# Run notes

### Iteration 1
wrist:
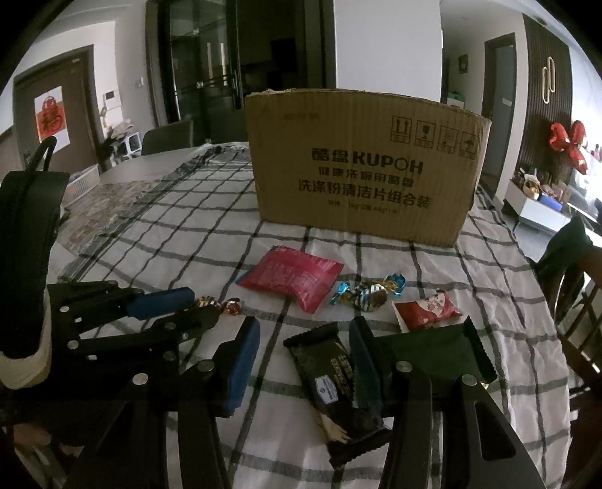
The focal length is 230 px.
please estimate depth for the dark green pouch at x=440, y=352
12.0 cm

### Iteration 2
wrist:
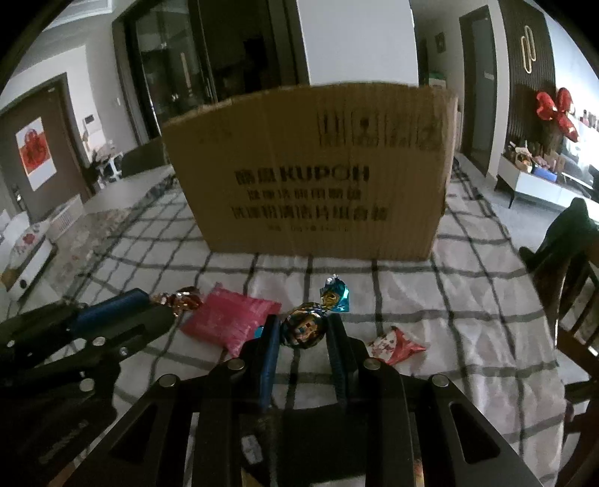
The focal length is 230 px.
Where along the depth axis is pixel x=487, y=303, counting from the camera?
14.9 cm

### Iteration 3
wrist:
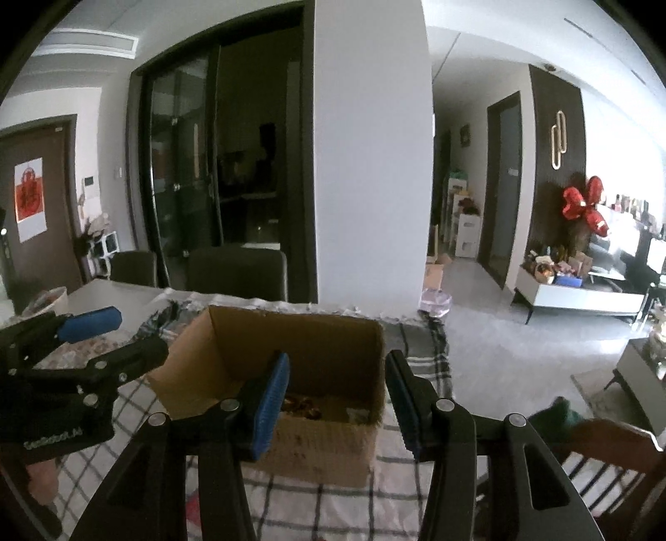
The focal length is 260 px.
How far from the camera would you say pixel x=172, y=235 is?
166.5 cm
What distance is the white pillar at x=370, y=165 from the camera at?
115.4 cm
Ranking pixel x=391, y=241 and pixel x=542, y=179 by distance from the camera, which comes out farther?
pixel x=542, y=179

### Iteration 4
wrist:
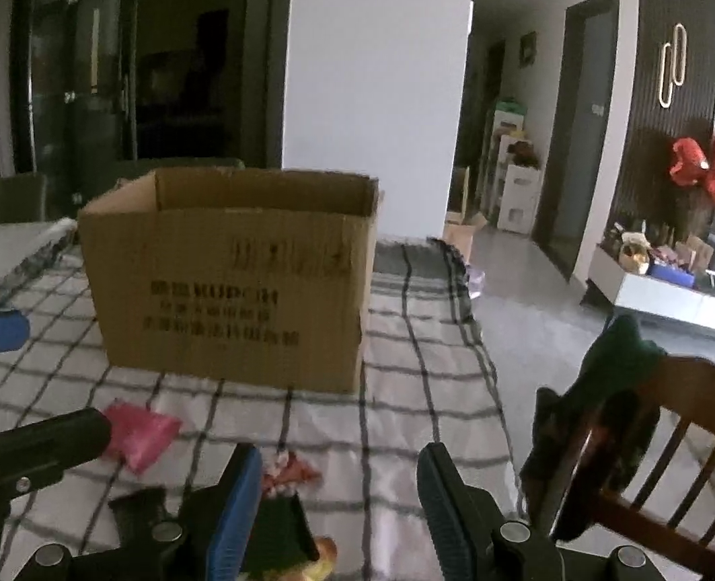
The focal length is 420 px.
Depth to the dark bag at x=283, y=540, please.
18.6 cm
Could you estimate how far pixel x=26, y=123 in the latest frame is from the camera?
143.4 cm
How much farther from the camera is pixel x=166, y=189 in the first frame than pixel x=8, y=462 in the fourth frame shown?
32.8 cm
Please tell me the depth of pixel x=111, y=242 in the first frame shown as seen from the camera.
27.2 cm
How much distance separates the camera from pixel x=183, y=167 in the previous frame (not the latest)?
140.8 cm
